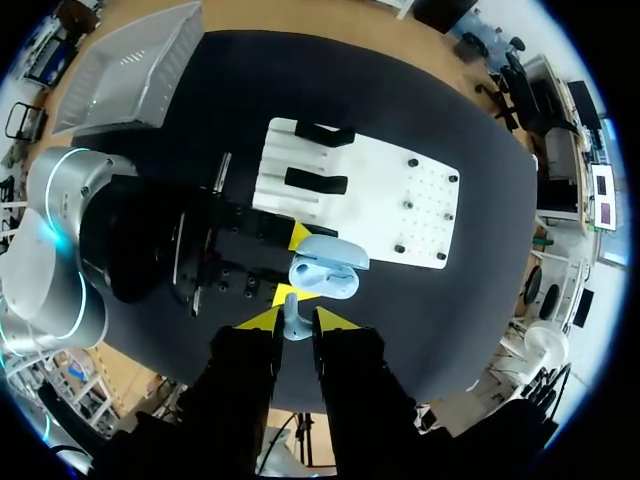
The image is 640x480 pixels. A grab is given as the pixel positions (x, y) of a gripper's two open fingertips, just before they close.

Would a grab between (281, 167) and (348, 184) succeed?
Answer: Yes

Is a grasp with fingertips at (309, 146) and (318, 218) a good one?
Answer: No

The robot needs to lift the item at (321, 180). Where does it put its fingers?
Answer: [[276, 177], [349, 187]]

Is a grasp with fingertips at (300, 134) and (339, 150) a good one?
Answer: No

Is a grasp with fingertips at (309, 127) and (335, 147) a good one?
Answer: No

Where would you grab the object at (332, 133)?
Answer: [[319, 152], [324, 122]]

